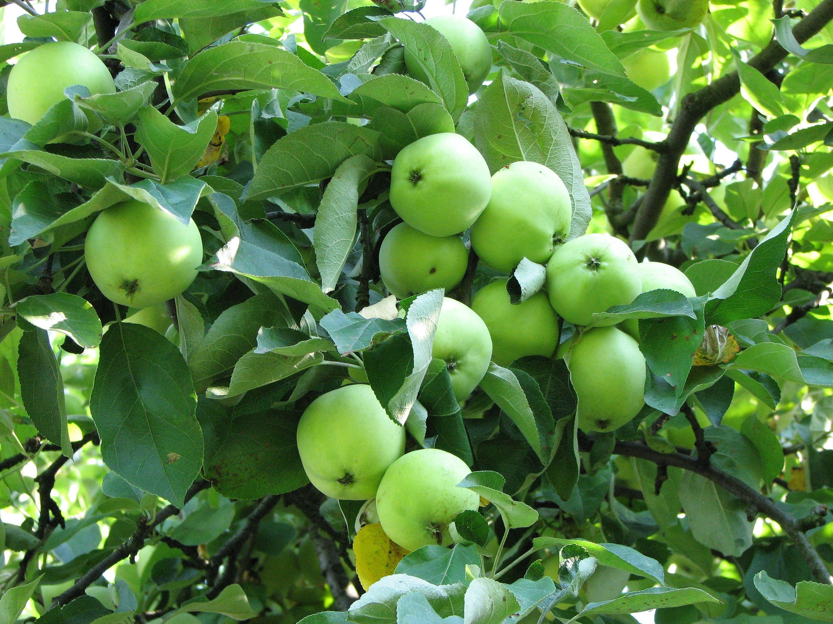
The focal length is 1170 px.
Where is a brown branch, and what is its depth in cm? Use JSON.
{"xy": [128, 546], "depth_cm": 86.4}
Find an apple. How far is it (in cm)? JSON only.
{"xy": [142, 254], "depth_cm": 60.3}
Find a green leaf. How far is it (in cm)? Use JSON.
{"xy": [146, 411], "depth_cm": 64.7}
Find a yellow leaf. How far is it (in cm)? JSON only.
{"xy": [375, 554], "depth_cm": 64.7}
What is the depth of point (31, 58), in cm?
64.9
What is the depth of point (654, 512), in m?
0.925
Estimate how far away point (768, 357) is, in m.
0.684
